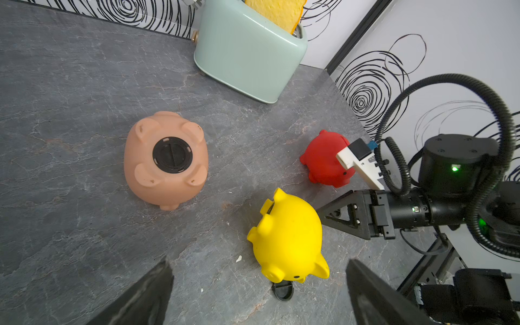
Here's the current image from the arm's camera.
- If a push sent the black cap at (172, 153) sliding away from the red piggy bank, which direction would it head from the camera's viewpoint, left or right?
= left
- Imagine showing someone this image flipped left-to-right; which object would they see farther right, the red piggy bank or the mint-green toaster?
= the mint-green toaster
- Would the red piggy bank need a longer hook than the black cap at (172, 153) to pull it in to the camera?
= yes
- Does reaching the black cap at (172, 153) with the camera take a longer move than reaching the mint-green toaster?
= no
